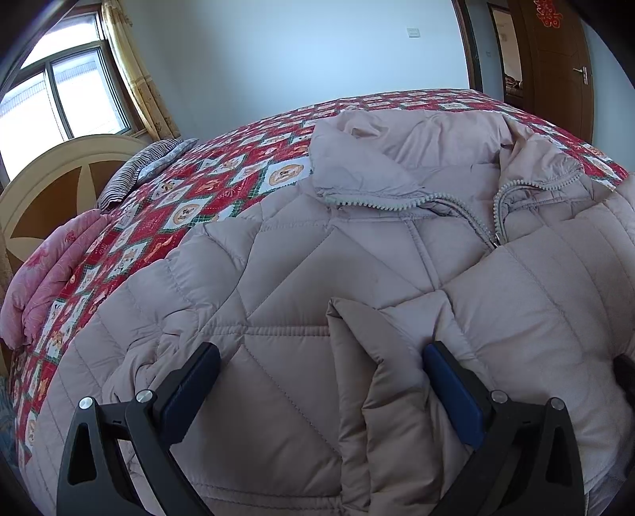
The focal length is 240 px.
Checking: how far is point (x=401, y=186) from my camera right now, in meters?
0.152m
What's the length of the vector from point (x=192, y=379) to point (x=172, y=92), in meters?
2.483m
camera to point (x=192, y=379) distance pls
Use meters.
0.080m
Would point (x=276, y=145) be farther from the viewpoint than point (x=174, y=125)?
Nope
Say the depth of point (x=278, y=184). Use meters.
0.306m
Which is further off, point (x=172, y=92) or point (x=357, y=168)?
Point (x=172, y=92)
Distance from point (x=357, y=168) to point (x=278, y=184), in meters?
0.180m
